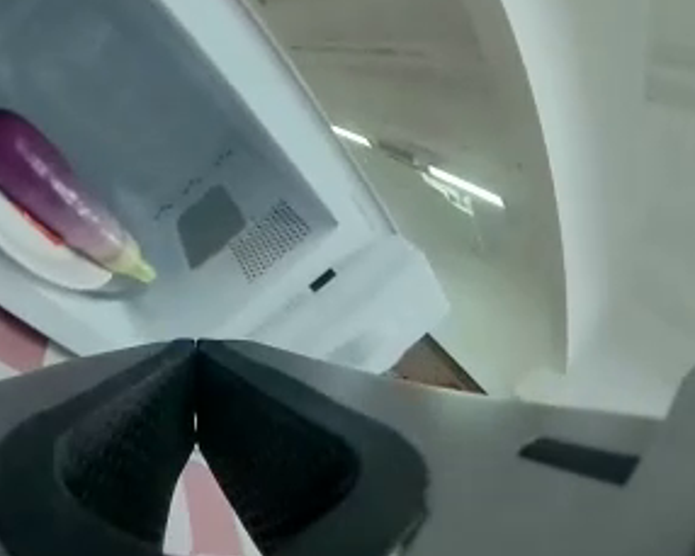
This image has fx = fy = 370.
Quick check: how far is point 47,239 from point 105,263 in centimetres? A rough figure will do.
5 cm

Checking: how far is point 115,343 from my camera right now in centimetres? A rough figure will do.
25 cm

depth from camera for point 380,239
Answer in centimetres. A rough figure will do.
31 cm

So how far away from us is point 285,219 in this picture in centimetres? A rough figure will do.
31 cm

